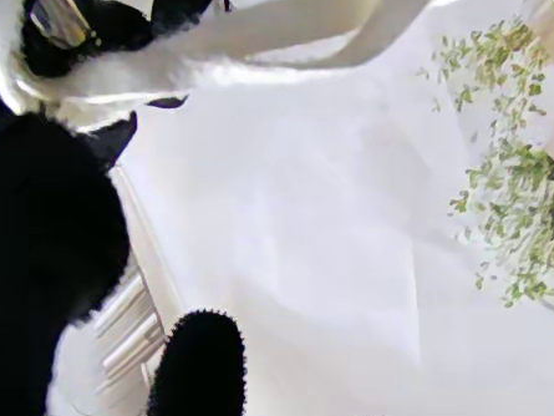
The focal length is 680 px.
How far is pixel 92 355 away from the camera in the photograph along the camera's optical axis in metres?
0.874

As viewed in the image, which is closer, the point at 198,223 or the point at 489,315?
the point at 489,315

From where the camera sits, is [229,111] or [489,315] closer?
[489,315]

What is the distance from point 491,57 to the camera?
603 millimetres

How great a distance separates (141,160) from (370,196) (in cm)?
36.4

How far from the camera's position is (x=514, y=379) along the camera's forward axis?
519mm

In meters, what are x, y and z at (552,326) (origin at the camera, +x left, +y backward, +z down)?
(-0.215, -0.510, 0.093)

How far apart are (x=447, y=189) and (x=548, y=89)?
0.384 ft

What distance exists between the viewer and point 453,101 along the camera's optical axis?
61.8 centimetres

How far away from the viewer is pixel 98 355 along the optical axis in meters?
0.866

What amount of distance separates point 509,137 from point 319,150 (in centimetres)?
20.5

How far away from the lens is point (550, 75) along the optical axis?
0.560 m

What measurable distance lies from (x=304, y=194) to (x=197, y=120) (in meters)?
0.202

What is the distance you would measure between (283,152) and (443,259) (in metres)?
0.230

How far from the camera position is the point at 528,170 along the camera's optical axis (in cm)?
55.6

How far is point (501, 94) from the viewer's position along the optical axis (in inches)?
23.18

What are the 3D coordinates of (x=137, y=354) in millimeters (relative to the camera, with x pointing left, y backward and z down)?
(166, -813, 177)

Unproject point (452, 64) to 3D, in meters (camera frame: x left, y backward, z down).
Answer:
(-0.161, -0.628, -0.129)

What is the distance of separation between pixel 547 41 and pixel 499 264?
0.190 metres

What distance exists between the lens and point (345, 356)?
2.068 feet
